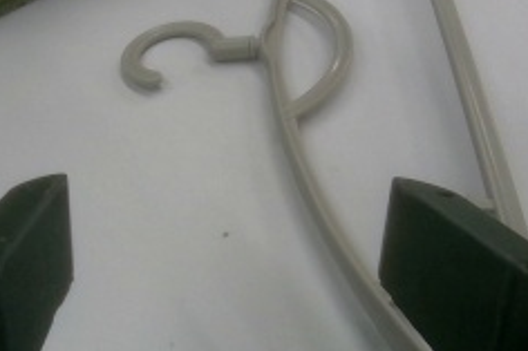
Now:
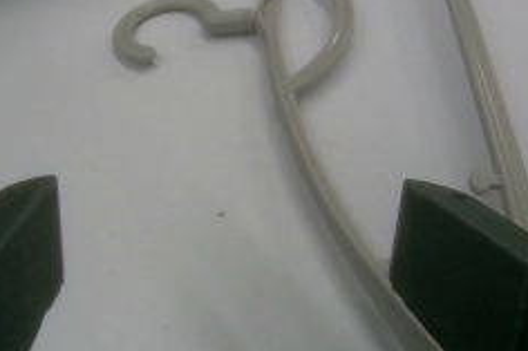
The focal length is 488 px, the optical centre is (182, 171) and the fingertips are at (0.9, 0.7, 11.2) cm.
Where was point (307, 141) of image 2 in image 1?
[307, 163]
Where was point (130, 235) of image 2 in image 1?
[136, 252]
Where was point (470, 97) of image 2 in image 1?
[464, 123]
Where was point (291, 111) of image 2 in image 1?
[293, 135]
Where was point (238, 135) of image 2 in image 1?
[241, 158]
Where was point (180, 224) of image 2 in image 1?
[184, 242]
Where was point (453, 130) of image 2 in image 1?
[447, 155]
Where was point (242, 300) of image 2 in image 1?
[243, 314]
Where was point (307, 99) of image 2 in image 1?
[308, 125]
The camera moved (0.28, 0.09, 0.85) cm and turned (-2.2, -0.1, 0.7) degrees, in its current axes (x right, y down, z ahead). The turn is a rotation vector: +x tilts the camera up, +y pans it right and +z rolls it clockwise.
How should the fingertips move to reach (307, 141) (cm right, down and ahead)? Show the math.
Match in image 1: (307, 163)
Lens distortion: small
With the camera's turn undone = (307, 163) rotated by (2.2, 0.1, -0.7) degrees = (308, 143)
Disparity in y = 143 - 141 = 2 px, too small to triangulate
Estimated depth: about 22.3 cm
Right of the camera = (x - centre x) * depth / focal length = (307 - 182) * 22.3 / 488 = 5.7 cm
Down from the camera = (y - centre y) * depth / focal length = (141 - 171) * 22.3 / 488 = -1.4 cm
From the fingertips = (right, down, depth) - fingertips = (5.7, -1.4, 22.3) - (0.9, 0.7, 11.2) = (4.8, -2.1, 11.1) cm
Would the fingertips close on that exact spot? no
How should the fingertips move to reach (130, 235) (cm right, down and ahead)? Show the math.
Match in image 1: (136, 252)
Lens distortion: small
With the camera's turn undone = (136, 252) rotated by (2.2, 0.1, -0.7) degrees = (138, 233)
Disparity in x = 138 - 130 = 8 px, too small to triangulate
Estimated depth: about 21.0 cm
Right of the camera = (x - centre x) * depth / focal length = (130 - 182) * 21.0 / 488 = -2.2 cm
Down from the camera = (y - centre y) * depth / focal length = (235 - 171) * 21.0 / 488 = 2.8 cm
From the fingertips = (right, down, depth) - fingertips = (-2.2, 2.8, 21.0) - (0.9, 0.7, 11.2) = (-3.1, 2.1, 9.8) cm
Would the fingertips close on that exact spot? no
